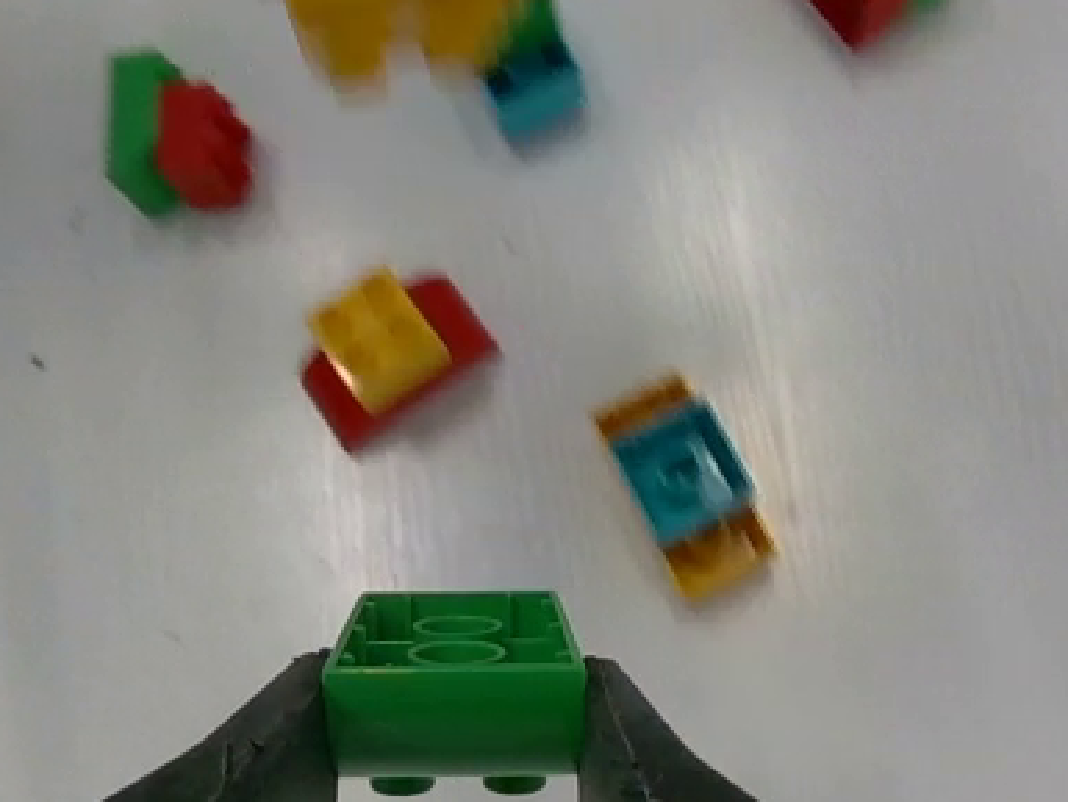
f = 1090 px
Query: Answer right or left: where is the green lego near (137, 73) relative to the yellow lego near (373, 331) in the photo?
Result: Left
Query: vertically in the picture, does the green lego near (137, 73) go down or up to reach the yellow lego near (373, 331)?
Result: Down
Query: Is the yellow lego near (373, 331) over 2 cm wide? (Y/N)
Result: Y
